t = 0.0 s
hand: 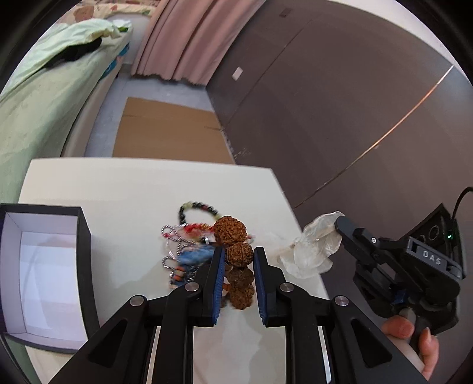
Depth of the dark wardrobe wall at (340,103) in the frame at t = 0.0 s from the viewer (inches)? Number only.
21.5
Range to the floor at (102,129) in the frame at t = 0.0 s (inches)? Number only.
27.6
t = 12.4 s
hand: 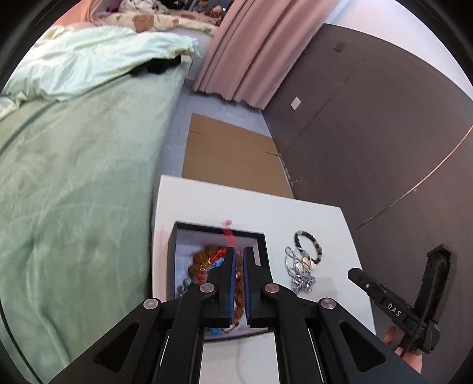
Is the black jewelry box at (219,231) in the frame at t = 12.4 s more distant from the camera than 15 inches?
No
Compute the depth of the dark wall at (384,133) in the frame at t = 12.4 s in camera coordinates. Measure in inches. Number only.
23.3
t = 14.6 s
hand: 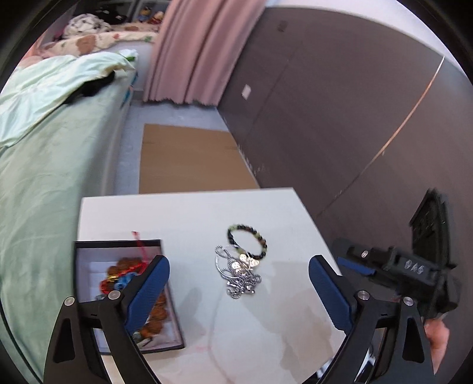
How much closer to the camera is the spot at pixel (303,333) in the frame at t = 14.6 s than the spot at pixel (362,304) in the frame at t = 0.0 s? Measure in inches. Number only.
10.0
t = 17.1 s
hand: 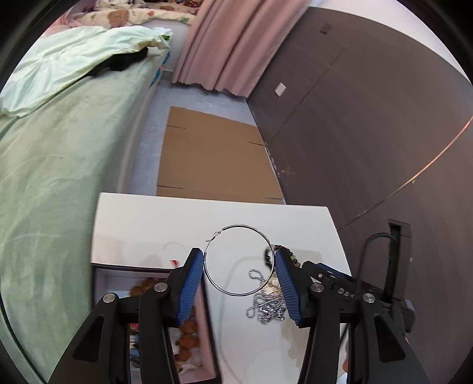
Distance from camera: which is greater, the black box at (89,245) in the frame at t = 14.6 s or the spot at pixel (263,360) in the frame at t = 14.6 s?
spot at pixel (263,360) in the frame at t = 14.6 s
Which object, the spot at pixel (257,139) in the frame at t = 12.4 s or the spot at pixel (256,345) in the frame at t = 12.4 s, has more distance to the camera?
spot at pixel (257,139) in the frame at t = 12.4 s
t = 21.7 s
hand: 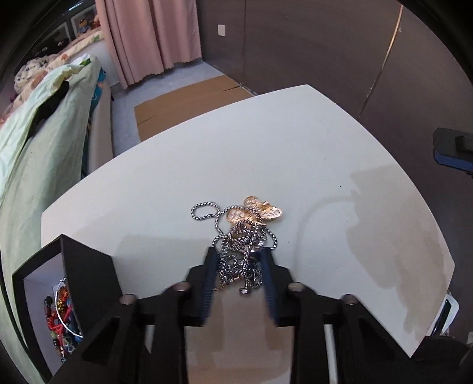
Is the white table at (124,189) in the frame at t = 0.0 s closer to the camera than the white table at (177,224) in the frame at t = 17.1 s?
Yes
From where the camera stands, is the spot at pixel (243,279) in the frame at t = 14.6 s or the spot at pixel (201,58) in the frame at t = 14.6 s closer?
spot at pixel (243,279) in the frame at t = 14.6 s
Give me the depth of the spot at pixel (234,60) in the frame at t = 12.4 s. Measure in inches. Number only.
43.8
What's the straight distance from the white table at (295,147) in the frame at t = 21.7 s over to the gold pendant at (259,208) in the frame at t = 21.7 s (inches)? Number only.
3.1
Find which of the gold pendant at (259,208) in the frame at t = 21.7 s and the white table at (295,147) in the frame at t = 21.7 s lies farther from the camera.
white table
